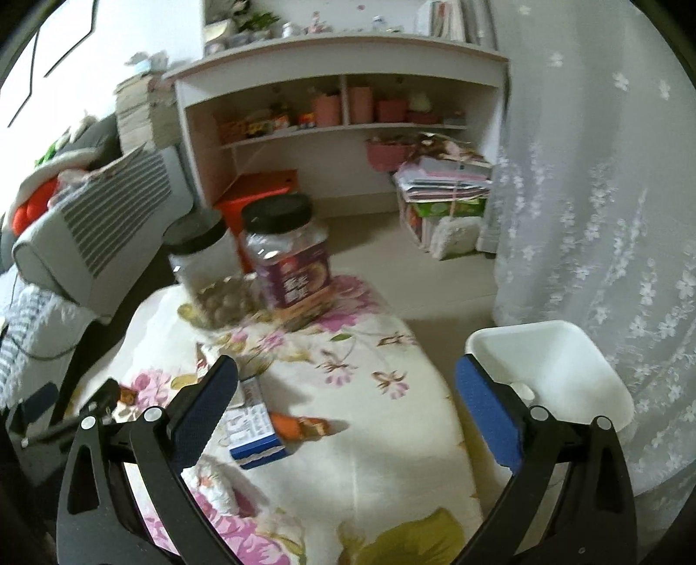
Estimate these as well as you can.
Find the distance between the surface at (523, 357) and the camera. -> 36.3 cm
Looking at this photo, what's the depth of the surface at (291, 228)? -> 29.7 cm
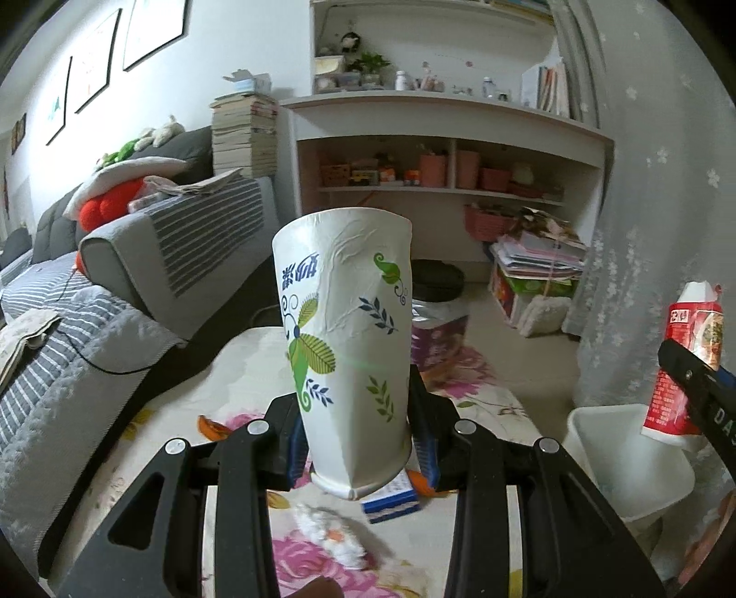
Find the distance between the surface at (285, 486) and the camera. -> 6.4 cm
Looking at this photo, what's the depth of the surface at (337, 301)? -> 7.3 cm
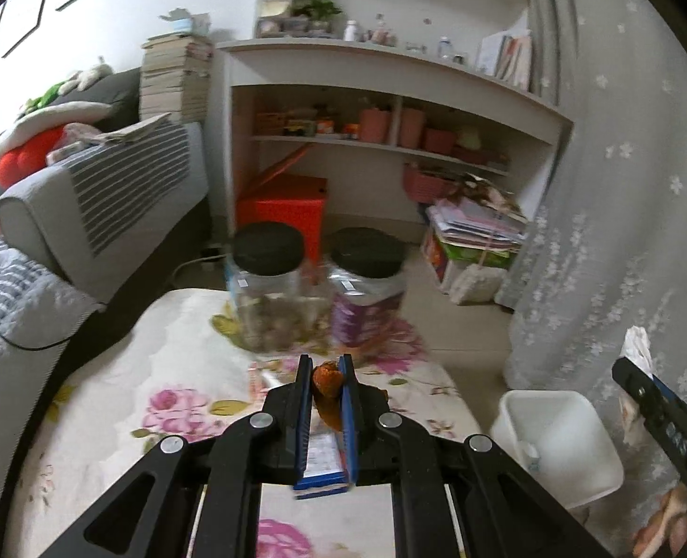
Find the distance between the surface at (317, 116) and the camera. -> 88.3 cm
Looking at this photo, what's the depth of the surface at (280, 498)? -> 23.1 cm
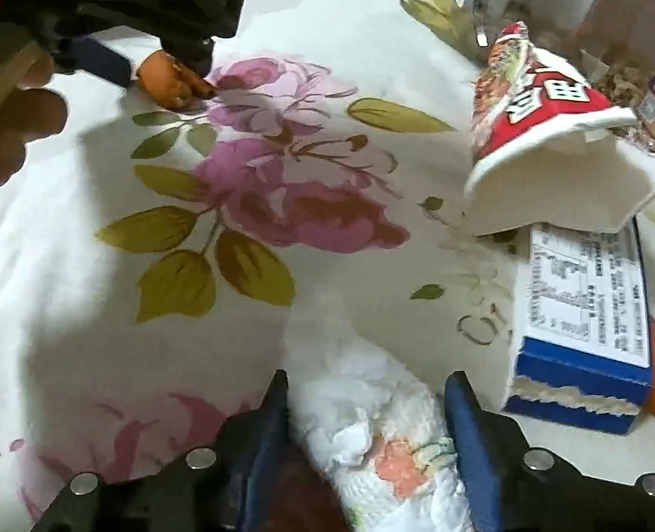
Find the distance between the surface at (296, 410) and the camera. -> 10.8 cm
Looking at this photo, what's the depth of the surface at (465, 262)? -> 15.0 cm
